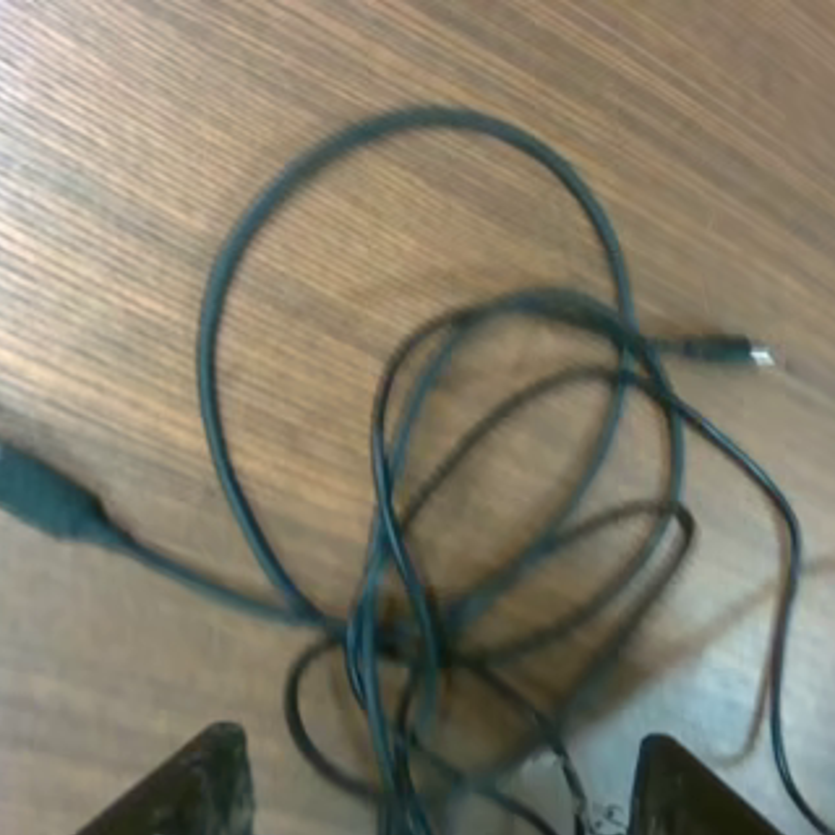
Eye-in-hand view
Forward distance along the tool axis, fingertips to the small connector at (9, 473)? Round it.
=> 4 inches or so.
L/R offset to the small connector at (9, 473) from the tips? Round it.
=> About 4 inches to the left, I think.
